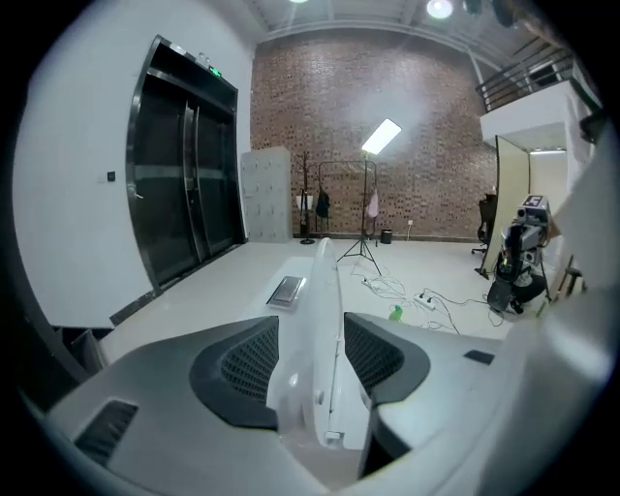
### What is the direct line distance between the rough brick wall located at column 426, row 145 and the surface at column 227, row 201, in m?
I'd say 4.12 meters.

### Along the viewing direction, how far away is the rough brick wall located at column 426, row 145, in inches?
Roughly 84 inches from the viewpoint.

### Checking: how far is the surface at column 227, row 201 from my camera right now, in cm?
It's roughly 256 centimeters from the lens.

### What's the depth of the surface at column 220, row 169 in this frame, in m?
Depth: 2.25 meters.

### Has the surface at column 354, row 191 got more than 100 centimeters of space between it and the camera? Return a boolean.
True

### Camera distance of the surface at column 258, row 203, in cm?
Looks like 272 centimeters.

